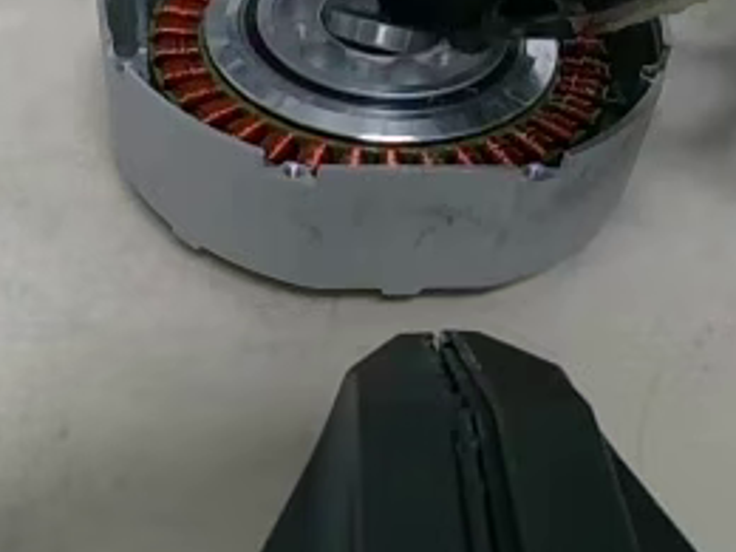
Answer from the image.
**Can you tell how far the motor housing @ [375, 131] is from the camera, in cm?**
Approx. 16.5 cm

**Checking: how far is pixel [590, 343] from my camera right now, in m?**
Approx. 0.170 m

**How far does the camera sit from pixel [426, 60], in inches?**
Approx. 7.0 in

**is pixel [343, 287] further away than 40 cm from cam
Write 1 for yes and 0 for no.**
0

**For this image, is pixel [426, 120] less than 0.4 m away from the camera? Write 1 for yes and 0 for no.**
1

